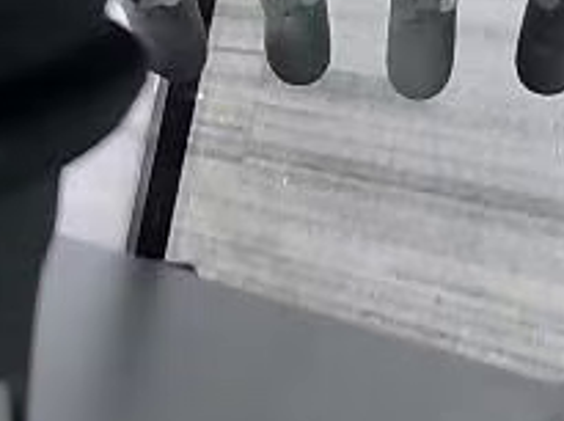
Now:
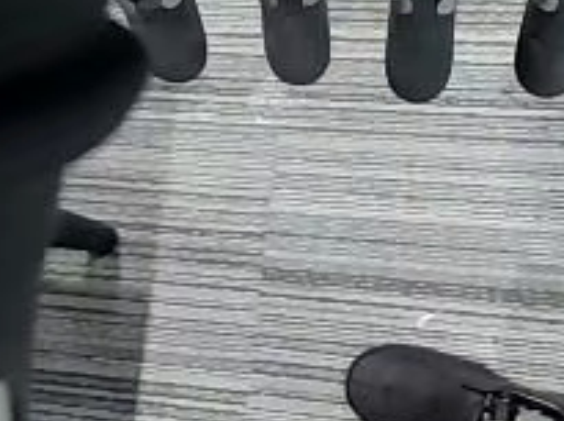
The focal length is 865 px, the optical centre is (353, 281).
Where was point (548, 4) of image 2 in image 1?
on the gripper
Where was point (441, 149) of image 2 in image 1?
out of view
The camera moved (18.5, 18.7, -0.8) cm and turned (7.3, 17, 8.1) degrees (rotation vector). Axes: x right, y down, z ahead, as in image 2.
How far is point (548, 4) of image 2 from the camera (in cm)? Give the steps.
In image 1: it moves with the camera, so can't triangulate
Estimated depth ~ 16.6 cm
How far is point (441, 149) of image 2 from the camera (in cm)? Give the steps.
In image 1: out of view, so can't triangulate
Estimated depth ~ 62.5 cm
